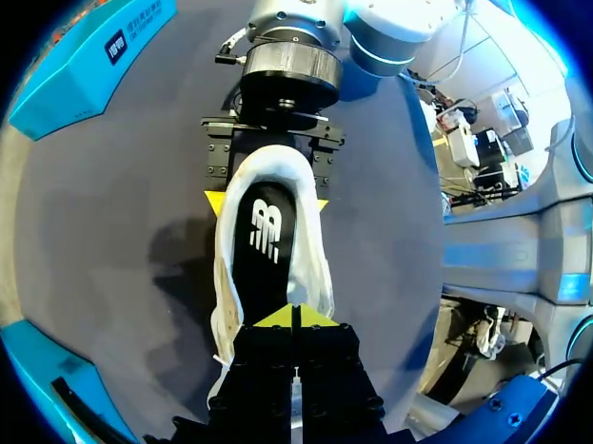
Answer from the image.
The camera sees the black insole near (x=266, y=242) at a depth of 19.3 centimeters.
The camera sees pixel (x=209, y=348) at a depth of 19.5 centimeters.
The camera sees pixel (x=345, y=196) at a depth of 26.7 centimeters.
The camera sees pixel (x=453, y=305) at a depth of 140.5 centimeters.
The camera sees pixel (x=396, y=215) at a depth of 29.0 centimeters.
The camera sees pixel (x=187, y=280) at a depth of 20.0 centimeters.
